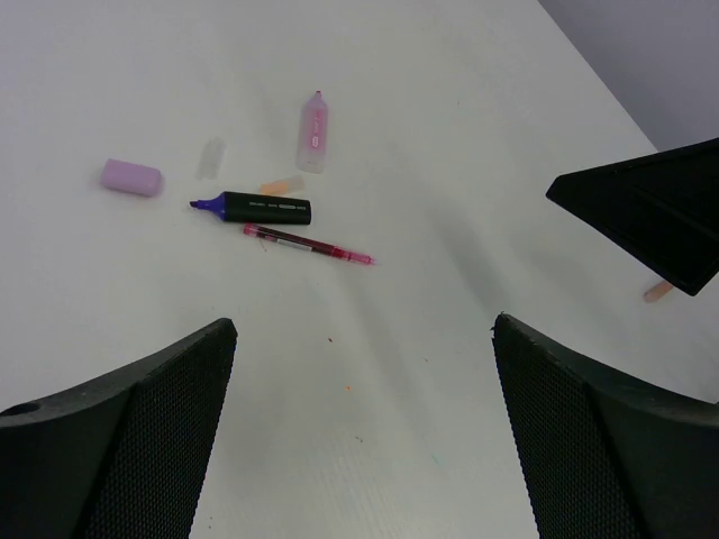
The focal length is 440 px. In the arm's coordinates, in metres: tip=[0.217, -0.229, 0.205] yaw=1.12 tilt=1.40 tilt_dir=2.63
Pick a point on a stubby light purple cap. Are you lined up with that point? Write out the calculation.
Stubby light purple cap: pixel (120, 176)
Spot straight below the gripper: (279, 426)
Gap right in the image: about -0.144 m
Gap up in the image: about 0.177 m
Image right, in the arm's axes = (cos(yaw), sin(yaw)) = (cos(1.12), sin(1.12)) = (0.436, 0.900)
Image up, in the arm's axes = (-sin(yaw), cos(yaw)) = (-0.900, 0.436)
Move = gap right * image right + gap up * image up = -0.144 * (0.436, 0.900) + 0.177 * (-0.900, 0.436) = (-0.222, -0.052) m
Goal = tip + move = (0.217, -0.229) + (-0.222, -0.052) = (-0.005, -0.281) m
Distance to move = sqrt((-0.222)^2 + (-0.052)^2) = 0.228 m
Lined up (within 0.02 m)? 0.228 >= 0.02, so no
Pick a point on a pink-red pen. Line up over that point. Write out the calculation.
Pink-red pen: pixel (251, 229)
Spot straight below the gripper: (279, 426)
Gap right in the image: about -0.040 m
Gap up in the image: about 0.153 m
Image right, in the arm's axes = (cos(yaw), sin(yaw)) = (cos(1.12), sin(1.12)) = (0.436, 0.900)
Image up, in the arm's axes = (-sin(yaw), cos(yaw)) = (-0.900, 0.436)
Move = gap right * image right + gap up * image up = -0.040 * (0.436, 0.900) + 0.153 * (-0.900, 0.436) = (-0.155, 0.031) m
Goal = tip + move = (0.217, -0.229) + (-0.155, 0.031) = (0.062, -0.198) m
Distance to move = sqrt((-0.155)^2 + 0.031^2) = 0.158 m
Lined up before moving (within 0.02 m)? 0.158 >= 0.02, so no
